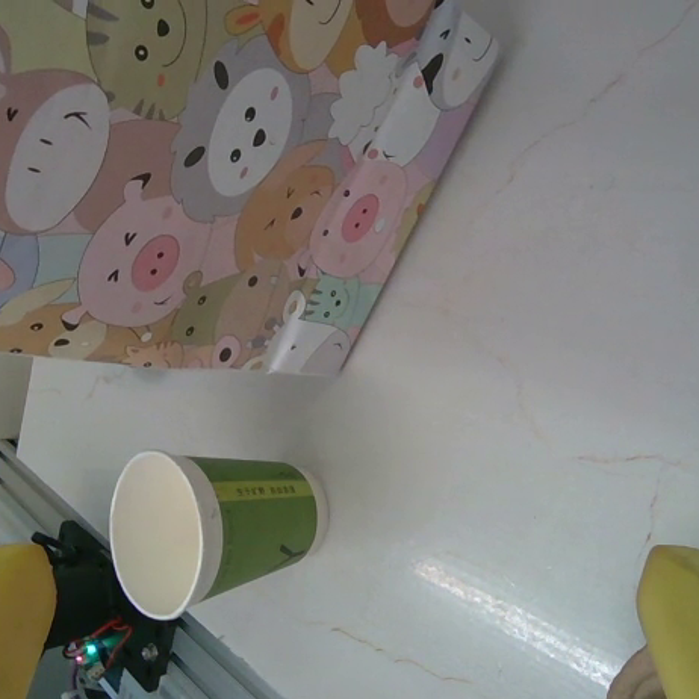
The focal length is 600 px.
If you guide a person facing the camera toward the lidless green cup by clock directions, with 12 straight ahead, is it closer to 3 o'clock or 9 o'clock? 3 o'clock.
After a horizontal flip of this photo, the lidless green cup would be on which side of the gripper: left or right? Right.
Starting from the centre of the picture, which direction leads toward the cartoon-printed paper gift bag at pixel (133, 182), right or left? Left.
